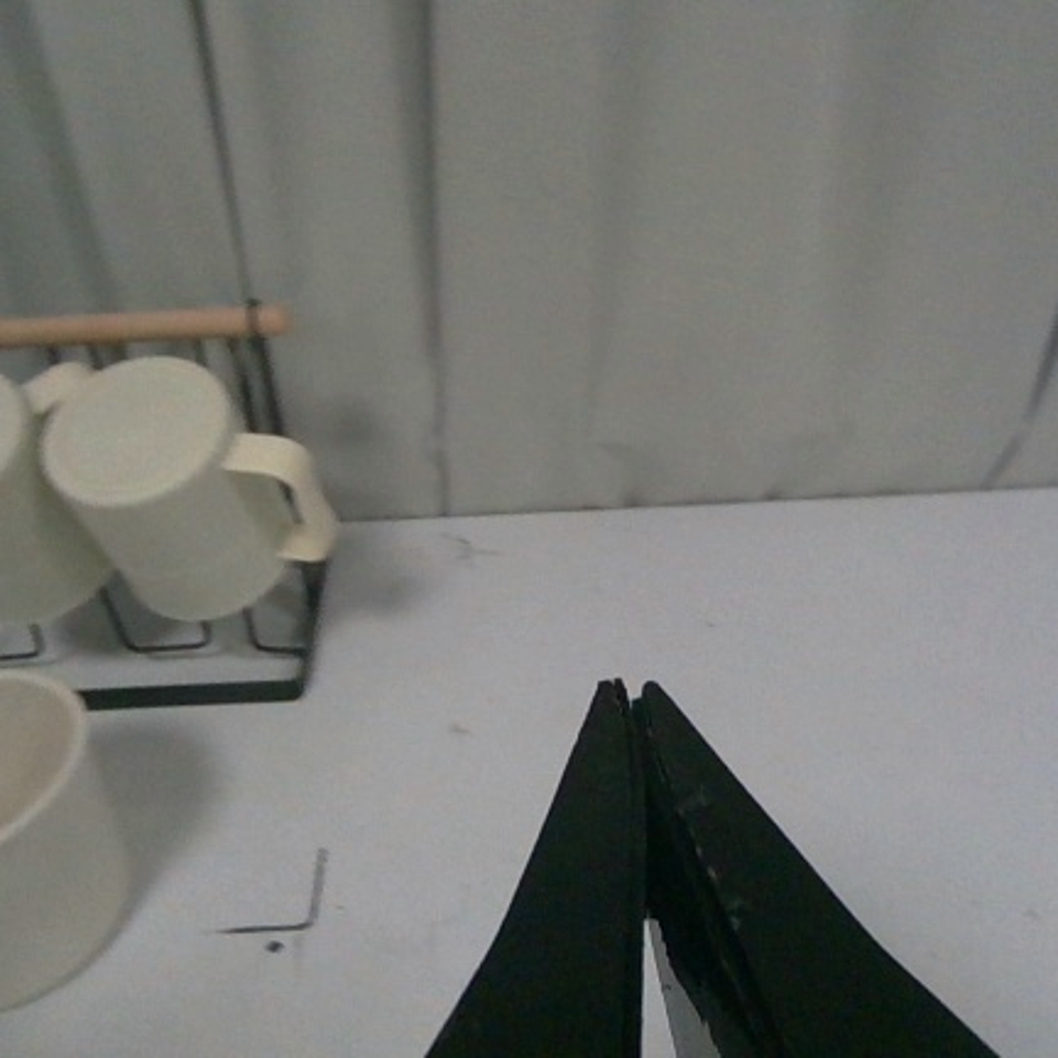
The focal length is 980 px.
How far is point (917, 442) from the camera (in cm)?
59.2
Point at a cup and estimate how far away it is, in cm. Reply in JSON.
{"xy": [180, 493], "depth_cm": 37.7}
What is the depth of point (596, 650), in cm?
50.8
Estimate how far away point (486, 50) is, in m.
0.430
